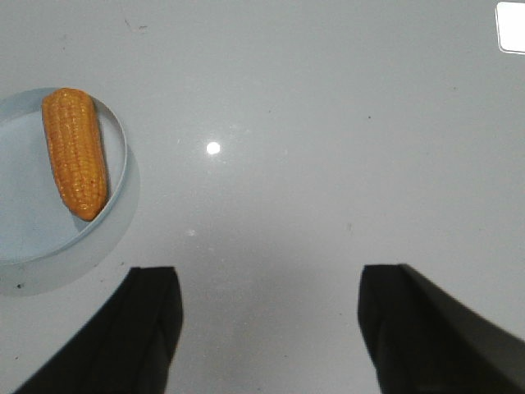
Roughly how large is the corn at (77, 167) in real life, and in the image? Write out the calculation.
Physical span ≈ 13.0 cm
Endpoints: (64, 87), (87, 220)
Apparent span = √((87 - 64)² + (220 - 87)²) = 135 px
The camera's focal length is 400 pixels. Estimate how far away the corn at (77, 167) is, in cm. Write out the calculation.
Distance from the camera = focal length · physical span / apparent span = 400 · 13.0 / 135 = 38.5 cm
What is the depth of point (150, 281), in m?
0.102
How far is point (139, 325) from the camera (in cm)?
8.6
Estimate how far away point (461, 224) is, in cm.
35.4
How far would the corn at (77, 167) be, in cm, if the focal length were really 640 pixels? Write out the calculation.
Distance from the camera = focal length · physical span / apparent span = 640 · 13.0 / 135 = 61.6 cm
